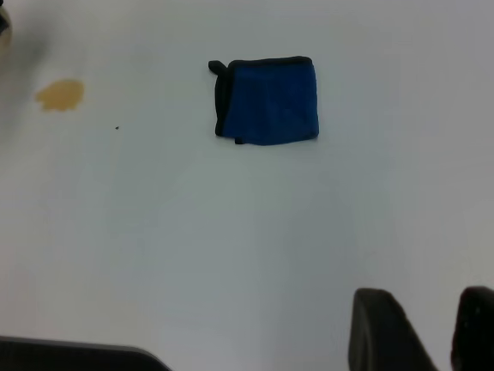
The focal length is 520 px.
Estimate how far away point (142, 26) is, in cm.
66.6
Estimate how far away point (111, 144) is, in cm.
57.9
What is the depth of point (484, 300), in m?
0.12
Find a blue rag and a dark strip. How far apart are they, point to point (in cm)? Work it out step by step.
Blue rag: pixel (270, 100), depth ~ 58.8 cm
Dark strip: pixel (48, 359), depth ~ 47.5 cm
Offset in the image plane ~ 33.0 cm
Depth offset = 58.8 - 47.5 = 11.3 cm
Straight-line distance = sqrt(offset in the image plane**2 + depth offset**2) = sqrt(33.0**2 + 11.3**2) = 34.9 cm
